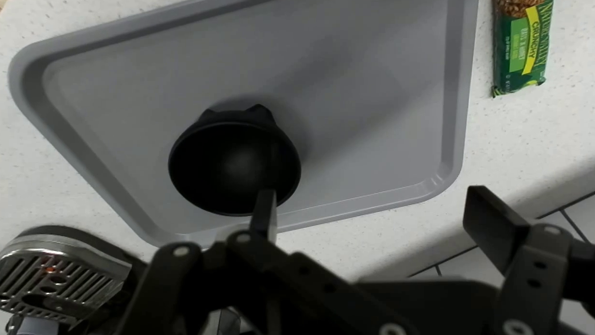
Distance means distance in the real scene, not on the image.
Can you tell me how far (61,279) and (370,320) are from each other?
1.715ft

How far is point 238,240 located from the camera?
0.111 meters

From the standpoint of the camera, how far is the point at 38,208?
0.438 m

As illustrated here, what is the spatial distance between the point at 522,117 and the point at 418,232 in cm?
21.8

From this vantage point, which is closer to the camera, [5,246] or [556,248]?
[556,248]

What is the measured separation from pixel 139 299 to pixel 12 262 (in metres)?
0.474

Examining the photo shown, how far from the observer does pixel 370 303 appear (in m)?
0.077

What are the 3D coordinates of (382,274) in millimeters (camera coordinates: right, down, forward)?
(146, 184, 605)

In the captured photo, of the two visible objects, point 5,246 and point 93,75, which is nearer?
point 93,75

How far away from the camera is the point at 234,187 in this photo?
1.200 ft

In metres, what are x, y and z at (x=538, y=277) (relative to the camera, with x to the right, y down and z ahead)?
(0.058, 0.026, 0.084)

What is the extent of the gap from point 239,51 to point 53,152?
0.236m

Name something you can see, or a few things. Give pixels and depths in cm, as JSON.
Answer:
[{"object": "green-wrapped granola bar", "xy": [521, 50], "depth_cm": 31.1}]

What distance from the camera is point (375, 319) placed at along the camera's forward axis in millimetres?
72

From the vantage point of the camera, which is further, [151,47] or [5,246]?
[5,246]

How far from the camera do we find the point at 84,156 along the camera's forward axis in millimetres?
375

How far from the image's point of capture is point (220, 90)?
13.46 inches

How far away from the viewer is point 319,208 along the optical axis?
46.8 centimetres
